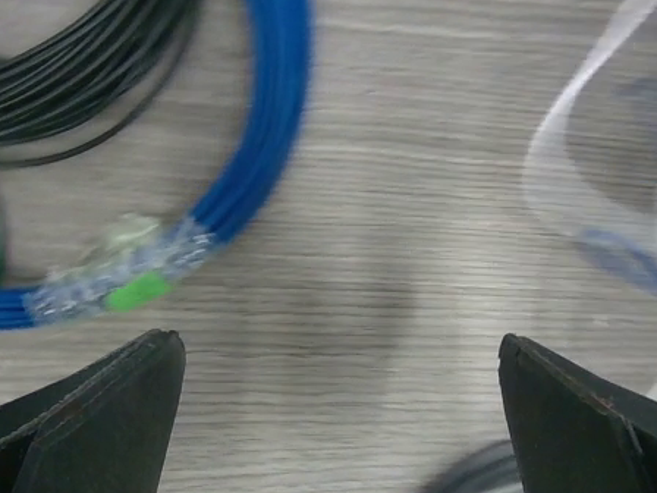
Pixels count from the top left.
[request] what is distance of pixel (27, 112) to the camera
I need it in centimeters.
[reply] ~14.9 centimeters.
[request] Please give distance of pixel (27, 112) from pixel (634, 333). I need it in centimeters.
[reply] ~19.9 centimeters.
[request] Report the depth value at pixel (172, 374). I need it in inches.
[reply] ~5.6 inches.
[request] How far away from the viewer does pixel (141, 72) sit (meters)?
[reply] ~0.158 meters.
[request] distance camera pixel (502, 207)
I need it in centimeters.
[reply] ~18.4 centimeters.
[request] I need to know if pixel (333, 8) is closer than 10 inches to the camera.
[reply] Yes.
